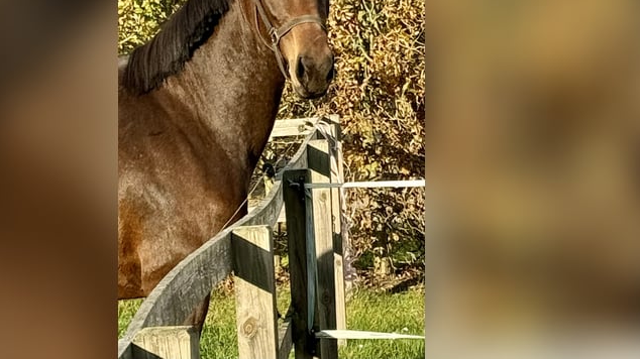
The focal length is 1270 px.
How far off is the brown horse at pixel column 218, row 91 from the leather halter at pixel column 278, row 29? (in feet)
The distance is about 1.2ft.
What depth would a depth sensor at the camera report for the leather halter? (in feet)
Around 14.1ft.
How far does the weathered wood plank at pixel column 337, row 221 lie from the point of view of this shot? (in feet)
Maybe 15.3ft.
